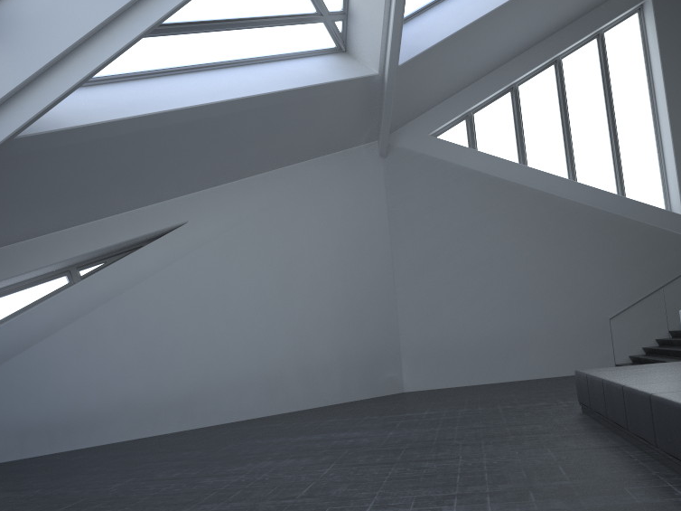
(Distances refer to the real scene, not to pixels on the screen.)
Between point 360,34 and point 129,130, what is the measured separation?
6353 mm

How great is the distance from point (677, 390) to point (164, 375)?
9.15 meters

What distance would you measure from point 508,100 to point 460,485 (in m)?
15.6

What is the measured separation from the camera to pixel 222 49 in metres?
14.8

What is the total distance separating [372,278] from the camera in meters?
18.3

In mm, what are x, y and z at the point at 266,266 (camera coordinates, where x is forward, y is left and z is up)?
(15808, 1442, -210)

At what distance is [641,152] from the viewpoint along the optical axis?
20732mm

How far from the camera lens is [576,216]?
1965 centimetres

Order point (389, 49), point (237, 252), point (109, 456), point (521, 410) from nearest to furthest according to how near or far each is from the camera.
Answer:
point (109, 456) → point (521, 410) → point (237, 252) → point (389, 49)

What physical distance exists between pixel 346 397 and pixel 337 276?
8.47ft

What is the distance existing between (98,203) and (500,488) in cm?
914

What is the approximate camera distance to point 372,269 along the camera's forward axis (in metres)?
18.3

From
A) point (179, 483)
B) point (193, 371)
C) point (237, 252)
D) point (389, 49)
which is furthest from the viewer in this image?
point (389, 49)

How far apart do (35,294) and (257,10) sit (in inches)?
254

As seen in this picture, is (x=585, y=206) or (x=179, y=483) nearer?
(x=179, y=483)

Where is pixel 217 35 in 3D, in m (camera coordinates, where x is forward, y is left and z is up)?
(14.50, 2.23, 3.97)

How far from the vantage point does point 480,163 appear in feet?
64.0

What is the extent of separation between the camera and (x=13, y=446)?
11.6 m

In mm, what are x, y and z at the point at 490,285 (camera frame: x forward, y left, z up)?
(19179, -3621, -716)

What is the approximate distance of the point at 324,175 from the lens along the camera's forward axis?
17.5 m

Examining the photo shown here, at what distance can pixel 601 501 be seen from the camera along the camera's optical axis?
17.5 feet

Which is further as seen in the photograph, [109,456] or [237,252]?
[237,252]
